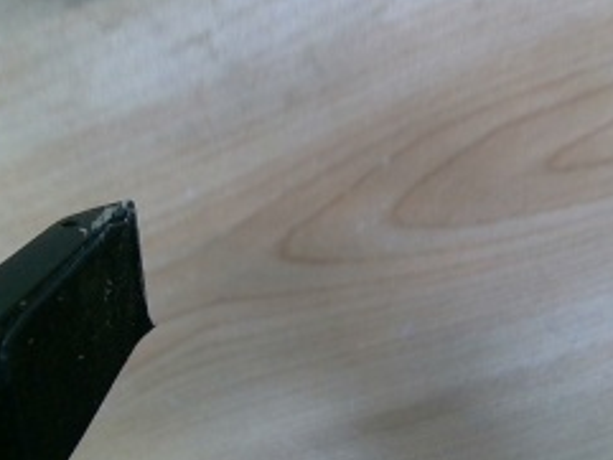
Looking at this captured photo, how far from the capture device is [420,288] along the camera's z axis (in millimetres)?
136

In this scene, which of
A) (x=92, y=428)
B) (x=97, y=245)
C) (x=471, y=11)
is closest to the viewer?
(x=97, y=245)

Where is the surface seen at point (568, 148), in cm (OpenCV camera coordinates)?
(6.2, -1.9, 12.6)

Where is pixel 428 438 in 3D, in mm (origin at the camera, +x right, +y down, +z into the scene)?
(32, 54, 143)

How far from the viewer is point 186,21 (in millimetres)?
131

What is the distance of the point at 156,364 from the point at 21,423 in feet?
0.28

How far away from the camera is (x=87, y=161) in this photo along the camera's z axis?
13.9 cm

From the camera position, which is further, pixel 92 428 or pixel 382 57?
pixel 92 428

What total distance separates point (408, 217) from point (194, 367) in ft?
0.22

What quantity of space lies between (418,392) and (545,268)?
4.5cm

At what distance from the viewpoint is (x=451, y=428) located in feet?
0.47

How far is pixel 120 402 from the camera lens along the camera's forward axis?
5.93 inches

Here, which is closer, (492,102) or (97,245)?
(97,245)

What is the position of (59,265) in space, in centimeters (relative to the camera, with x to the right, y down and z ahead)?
(-3.2, 0.5, 7.4)

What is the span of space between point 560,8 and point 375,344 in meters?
0.09

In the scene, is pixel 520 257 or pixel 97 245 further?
pixel 520 257

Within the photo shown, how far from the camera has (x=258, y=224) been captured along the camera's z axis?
0.14m

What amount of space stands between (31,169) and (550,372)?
140 millimetres

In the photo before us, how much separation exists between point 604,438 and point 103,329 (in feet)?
0.41

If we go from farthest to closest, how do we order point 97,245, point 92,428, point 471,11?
point 92,428 → point 471,11 → point 97,245

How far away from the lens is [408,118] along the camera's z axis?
129 mm

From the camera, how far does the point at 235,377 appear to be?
0.479 feet

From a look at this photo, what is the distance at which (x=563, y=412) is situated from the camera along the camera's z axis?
0.453ft
